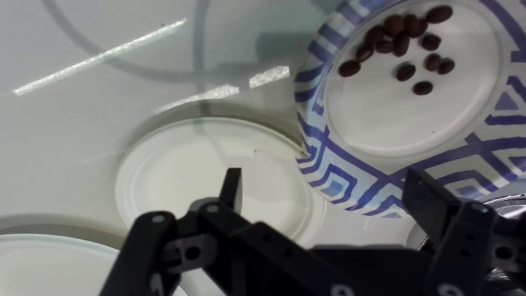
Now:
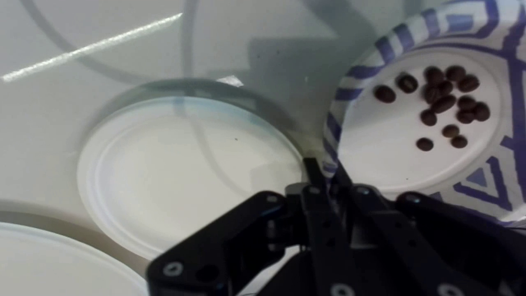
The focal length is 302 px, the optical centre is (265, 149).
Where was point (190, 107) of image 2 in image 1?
[208, 126]
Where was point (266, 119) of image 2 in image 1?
[274, 130]
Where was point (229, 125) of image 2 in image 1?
[243, 138]
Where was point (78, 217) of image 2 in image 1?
[115, 226]
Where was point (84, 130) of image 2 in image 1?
[119, 152]
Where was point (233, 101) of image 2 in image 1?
[244, 117]
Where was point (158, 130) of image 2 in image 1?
[181, 146]
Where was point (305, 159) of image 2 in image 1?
moved
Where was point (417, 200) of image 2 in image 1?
on the gripper
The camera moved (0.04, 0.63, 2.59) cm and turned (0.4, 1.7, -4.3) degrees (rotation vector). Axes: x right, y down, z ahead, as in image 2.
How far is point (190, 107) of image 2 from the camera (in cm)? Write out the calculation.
In image 1: (208, 126)
Lens distortion: small
Corrected for the turn = (208, 126) rotated by (-0.4, -1.7, 4.3) degrees = (201, 123)
Shift in y = 123 - 107 = 16 px
Pixels from centre = 123 - 149 = -26 px
Depth = (focal length * move down - pixels from centre * move ahead) / shift = (302 * 0.63 - (-26) * 2.59) / 16 = (190.26 - (-67.34)) / 16 = 257.6 / 16 = 16.1 cm
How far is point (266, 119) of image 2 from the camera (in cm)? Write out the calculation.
In image 1: (274, 130)
Lens distortion: small
Corrected for the turn = (274, 130) rotated by (-0.4, -1.7, 4.3) degrees = (266, 133)
Shift in y = 133 - 119 = 14 px
Pixels from centre = 133 - 149 = -16 px
Depth = (focal length * move down - pixels from centre * move ahead) / shift = (302 * 0.63 - (-16) * 2.59) / 14 = (190.26 - (-41.44)) / 14 = 231.7 / 14 = 16.6 cm
